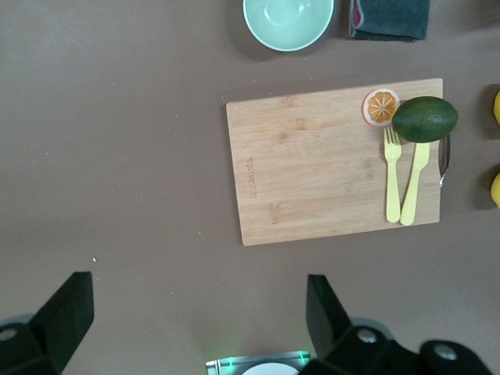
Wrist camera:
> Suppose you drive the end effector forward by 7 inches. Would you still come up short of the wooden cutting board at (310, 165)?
yes
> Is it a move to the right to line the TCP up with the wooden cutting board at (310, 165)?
yes
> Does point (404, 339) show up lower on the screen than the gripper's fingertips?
yes
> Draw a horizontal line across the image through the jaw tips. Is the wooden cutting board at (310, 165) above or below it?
above
